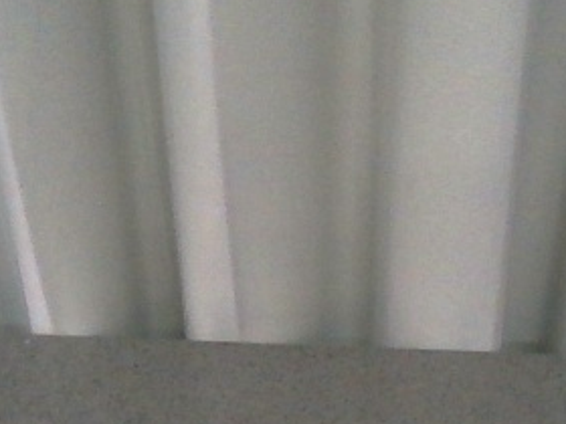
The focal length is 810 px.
Q1. Tell me the distance between the camera and the spot at pixel (358,374).
A1. 60.8 centimetres

Q2. Tell me the distance between the camera and the spot at pixel (9,255).
A2. 65.8 centimetres

Q3. Tell me the distance between the camera and the spot at pixel (502,3).
A3. 52.3 centimetres

Q4. Tell me the distance between the camera and the spot at pixel (364,267).
A4. 65.9 centimetres

Q5. Tell me the distance between the camera and the spot at pixel (348,61).
A5. 58.1 centimetres

